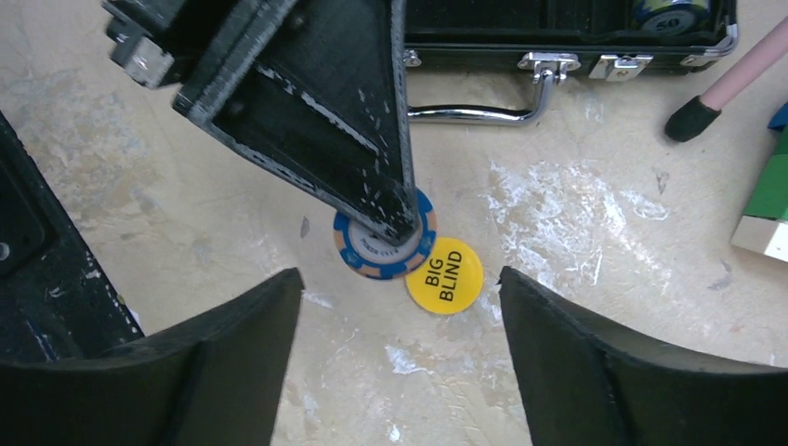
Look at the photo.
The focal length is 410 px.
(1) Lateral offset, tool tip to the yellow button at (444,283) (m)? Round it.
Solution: 0.03 meters right
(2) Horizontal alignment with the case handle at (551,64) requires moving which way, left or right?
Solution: Right
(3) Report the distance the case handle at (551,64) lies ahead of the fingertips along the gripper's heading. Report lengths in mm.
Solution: 150 millimeters
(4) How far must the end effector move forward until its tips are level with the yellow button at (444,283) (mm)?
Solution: 71 millimeters
